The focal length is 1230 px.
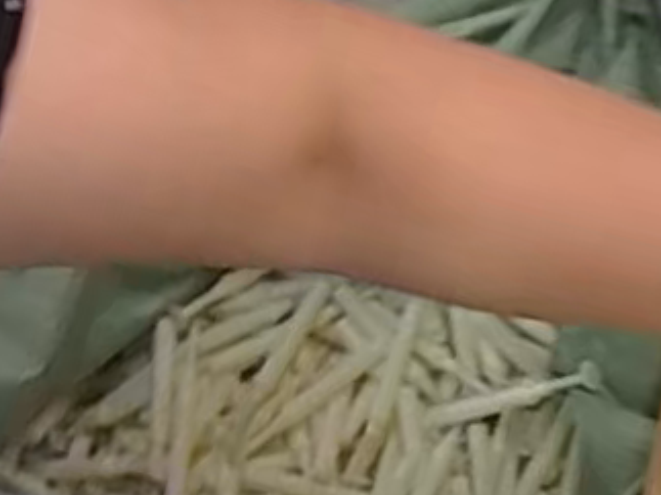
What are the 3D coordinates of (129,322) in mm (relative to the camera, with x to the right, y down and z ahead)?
(-137, 52, 854)

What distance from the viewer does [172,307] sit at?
2.760 ft

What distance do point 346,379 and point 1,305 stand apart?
22.6cm

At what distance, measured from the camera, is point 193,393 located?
2.778 feet

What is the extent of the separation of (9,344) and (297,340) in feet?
0.627

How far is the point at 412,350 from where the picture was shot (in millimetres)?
829

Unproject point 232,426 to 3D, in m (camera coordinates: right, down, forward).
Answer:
(-0.067, 0.122, 0.834)

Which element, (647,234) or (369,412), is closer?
(647,234)

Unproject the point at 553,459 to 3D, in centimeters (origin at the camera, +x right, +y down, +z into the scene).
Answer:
(15.6, 14.8, 84.3)

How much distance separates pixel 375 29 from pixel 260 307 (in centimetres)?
51.4

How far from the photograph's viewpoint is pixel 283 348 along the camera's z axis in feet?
2.780

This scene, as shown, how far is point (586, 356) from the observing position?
0.748 meters

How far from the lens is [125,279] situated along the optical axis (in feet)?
2.753

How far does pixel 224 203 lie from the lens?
1.113 feet

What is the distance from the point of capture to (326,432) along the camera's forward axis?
2.702ft

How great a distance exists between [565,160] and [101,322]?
21.89 inches

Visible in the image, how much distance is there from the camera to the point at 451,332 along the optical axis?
2.708ft

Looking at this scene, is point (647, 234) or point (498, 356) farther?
point (498, 356)

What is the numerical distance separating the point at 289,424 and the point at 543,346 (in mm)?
189

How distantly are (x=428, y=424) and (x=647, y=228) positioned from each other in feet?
1.621
